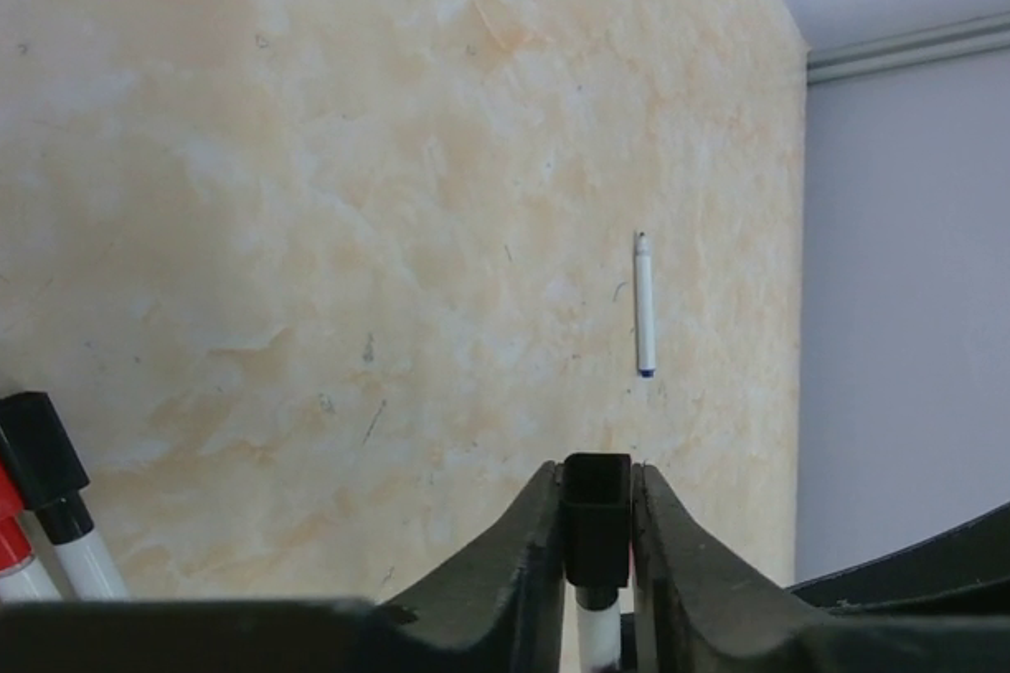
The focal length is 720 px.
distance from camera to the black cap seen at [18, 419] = 0.147 meters
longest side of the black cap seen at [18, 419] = 0.034 meters
